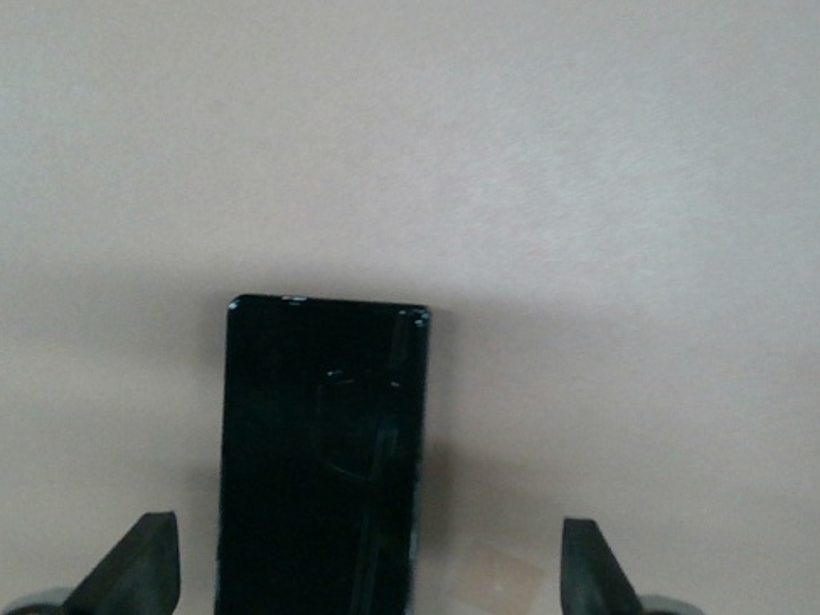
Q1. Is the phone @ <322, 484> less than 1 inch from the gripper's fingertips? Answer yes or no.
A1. No.

